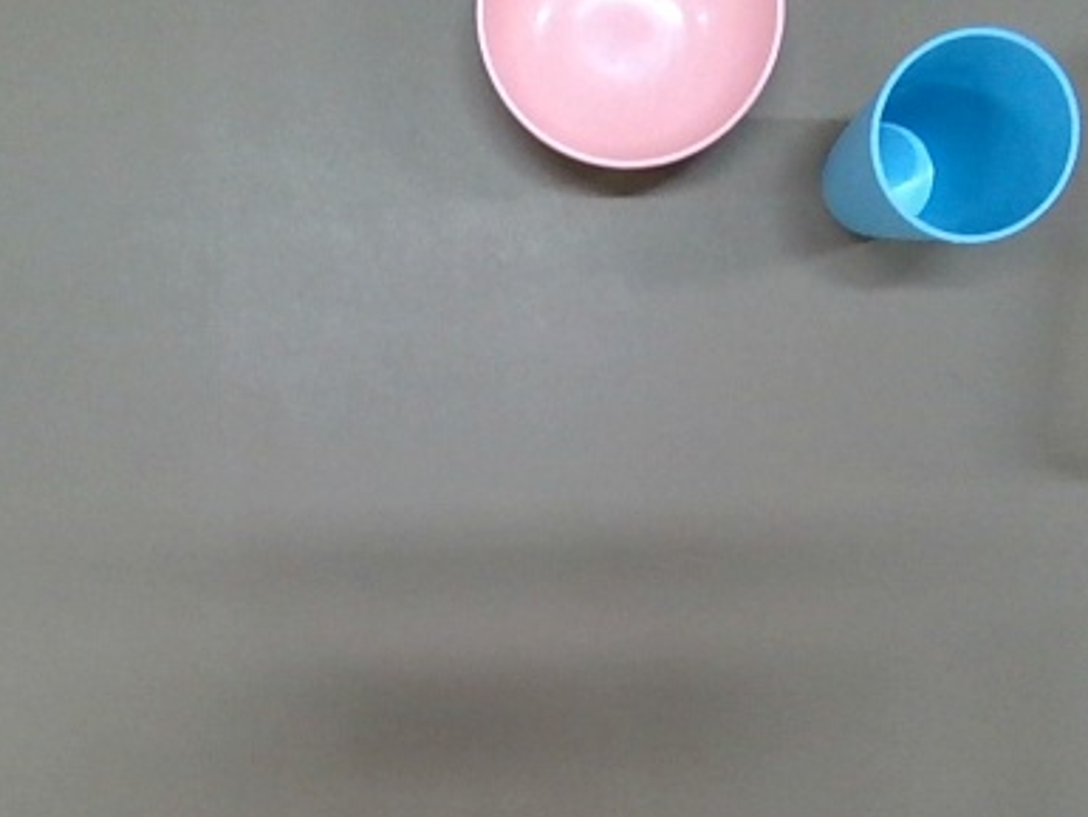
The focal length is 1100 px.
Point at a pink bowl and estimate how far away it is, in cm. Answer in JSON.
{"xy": [628, 4], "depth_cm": 51.8}
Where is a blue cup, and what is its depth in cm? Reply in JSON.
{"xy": [962, 151], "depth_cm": 50.6}
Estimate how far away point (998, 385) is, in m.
0.550
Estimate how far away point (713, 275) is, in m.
0.545
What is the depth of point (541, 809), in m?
0.579
